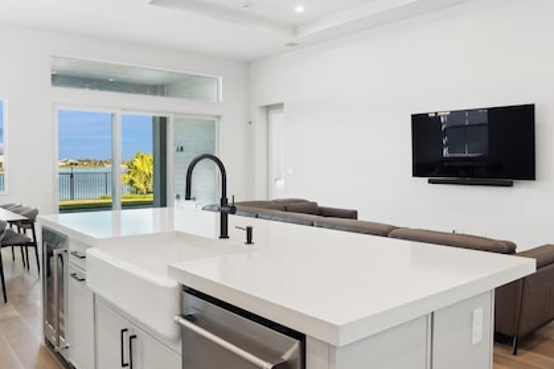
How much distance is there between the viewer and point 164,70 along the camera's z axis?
26.4 feet

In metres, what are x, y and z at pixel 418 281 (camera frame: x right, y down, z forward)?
(0.42, 0.29, 1.43)

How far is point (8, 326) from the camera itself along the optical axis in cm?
335

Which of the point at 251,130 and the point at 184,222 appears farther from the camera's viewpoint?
the point at 251,130

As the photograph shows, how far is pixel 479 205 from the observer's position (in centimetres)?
607

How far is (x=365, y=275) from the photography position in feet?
4.80

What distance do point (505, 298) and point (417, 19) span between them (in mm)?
4574

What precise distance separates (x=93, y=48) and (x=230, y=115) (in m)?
2.91

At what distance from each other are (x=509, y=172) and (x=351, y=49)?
3.11 meters

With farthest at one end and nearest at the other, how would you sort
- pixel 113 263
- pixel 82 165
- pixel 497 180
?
pixel 82 165, pixel 497 180, pixel 113 263

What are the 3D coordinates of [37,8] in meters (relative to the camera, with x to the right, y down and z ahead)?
(-3.13, -2.30, 5.71)

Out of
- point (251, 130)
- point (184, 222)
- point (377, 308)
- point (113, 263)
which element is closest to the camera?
point (377, 308)

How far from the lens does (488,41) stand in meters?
5.88

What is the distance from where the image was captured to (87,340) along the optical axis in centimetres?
232

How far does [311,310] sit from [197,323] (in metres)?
0.50

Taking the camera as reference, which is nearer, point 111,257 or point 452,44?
point 111,257

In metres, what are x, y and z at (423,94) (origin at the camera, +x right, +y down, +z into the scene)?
(2.02, -1.26, 6.58)

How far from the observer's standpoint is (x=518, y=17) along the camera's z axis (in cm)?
560

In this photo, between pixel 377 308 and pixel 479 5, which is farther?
pixel 479 5

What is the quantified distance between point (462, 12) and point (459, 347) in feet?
18.4

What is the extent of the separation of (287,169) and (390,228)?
5.01 meters

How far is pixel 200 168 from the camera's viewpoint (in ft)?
30.0

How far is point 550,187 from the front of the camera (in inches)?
215
